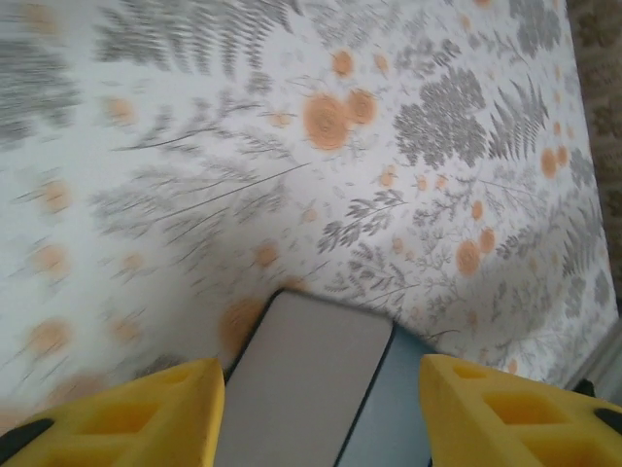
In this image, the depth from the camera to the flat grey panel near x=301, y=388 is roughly 20.7 centimeters.
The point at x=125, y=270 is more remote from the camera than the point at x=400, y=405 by 3.9 centimeters.
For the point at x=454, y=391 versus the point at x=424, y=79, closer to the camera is the point at x=454, y=391.
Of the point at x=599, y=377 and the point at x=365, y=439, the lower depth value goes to the point at x=365, y=439.
